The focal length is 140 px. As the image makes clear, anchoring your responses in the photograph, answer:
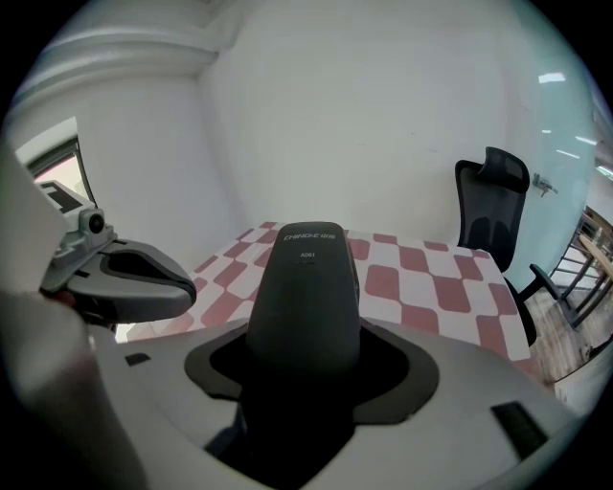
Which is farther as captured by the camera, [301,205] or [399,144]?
[301,205]

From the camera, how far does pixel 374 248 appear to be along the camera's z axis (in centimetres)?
34.4

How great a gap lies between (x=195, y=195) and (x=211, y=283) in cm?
114.5

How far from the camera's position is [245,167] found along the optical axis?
1048 millimetres

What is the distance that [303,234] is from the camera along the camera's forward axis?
104 millimetres

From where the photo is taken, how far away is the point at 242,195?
4.059ft

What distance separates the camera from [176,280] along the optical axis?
0.090m

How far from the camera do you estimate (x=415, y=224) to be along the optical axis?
797mm

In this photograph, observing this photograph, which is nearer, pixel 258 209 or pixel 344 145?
pixel 344 145

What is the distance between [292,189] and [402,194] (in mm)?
733

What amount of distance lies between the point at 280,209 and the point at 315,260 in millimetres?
1136

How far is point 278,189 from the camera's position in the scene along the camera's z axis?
1.057 m

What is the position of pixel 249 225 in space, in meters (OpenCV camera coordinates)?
(-0.603, -0.206, 1.431)

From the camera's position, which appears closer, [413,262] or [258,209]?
[413,262]

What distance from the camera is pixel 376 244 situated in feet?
1.167

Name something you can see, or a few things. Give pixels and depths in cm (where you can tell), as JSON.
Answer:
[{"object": "black office chair", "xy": [493, 205]}, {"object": "black telephone handset", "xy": [307, 286], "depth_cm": 7.8}]

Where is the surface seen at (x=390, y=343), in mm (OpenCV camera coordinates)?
(41, 49, 58)

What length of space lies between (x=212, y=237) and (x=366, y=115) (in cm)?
151.8
